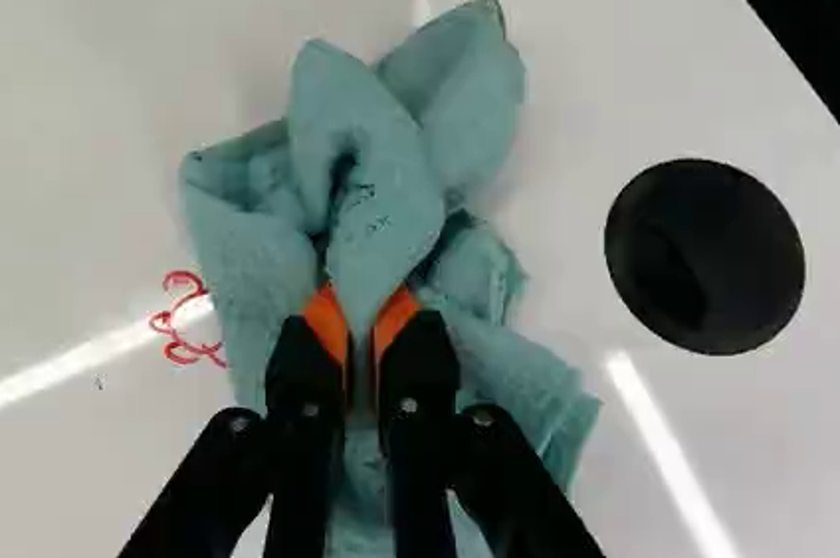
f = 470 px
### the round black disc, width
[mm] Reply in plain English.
Probably around 91 mm.

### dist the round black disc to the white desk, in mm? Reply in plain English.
Estimated: 300 mm.

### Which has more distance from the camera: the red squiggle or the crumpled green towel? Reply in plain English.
The red squiggle is the more distant one.

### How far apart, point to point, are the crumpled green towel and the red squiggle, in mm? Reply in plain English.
Roughly 69 mm in a straight line.

